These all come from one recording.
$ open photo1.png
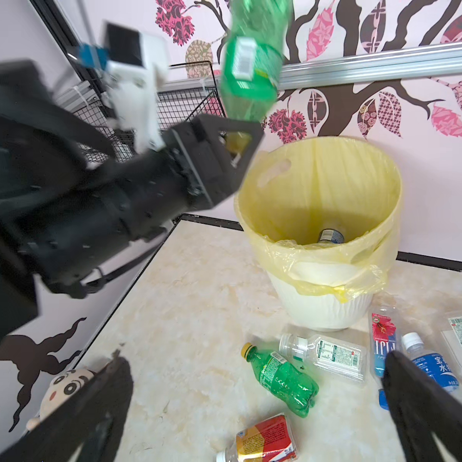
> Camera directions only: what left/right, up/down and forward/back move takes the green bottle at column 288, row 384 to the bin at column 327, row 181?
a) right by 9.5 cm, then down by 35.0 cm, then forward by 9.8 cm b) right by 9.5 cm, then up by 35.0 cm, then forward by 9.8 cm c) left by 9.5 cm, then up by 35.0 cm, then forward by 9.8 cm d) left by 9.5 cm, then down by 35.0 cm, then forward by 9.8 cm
b) right by 9.5 cm, then up by 35.0 cm, then forward by 9.8 cm
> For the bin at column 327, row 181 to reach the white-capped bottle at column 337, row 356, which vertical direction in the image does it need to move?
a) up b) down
b) down
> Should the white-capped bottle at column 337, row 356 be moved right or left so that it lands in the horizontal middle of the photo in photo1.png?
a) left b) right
a) left
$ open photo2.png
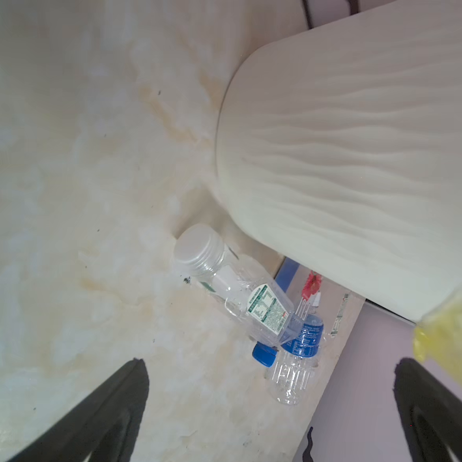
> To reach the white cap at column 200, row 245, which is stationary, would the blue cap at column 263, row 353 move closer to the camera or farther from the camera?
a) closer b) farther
a) closer
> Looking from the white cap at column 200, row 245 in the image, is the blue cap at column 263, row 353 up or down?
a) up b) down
b) down
